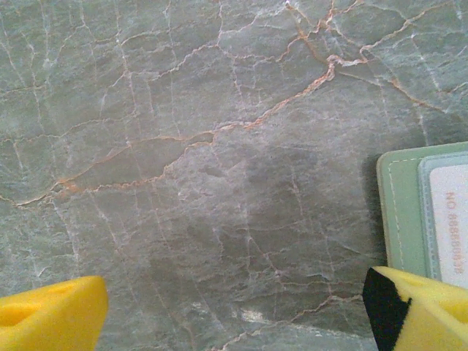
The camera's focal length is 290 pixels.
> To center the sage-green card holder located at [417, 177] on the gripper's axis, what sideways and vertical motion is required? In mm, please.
Right 62 millimeters / up 29 millimeters.
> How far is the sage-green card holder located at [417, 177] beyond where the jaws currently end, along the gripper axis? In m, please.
0.020 meters.
